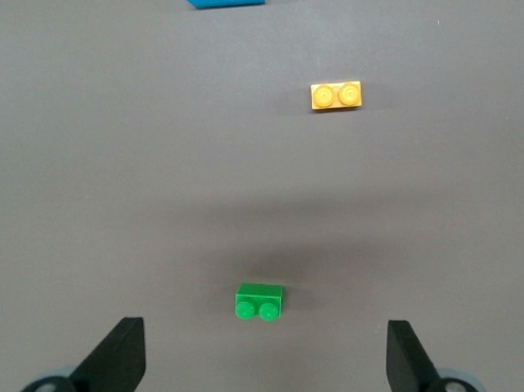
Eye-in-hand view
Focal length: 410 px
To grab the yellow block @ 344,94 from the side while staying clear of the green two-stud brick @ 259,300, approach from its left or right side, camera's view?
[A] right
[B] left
[A]
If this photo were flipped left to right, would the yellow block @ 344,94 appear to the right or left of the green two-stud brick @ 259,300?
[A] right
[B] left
[B]
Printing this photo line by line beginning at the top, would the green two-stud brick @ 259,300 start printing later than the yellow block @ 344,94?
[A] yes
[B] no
[A]
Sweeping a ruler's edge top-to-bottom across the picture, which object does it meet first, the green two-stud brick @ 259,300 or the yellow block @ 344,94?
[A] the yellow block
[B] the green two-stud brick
[A]
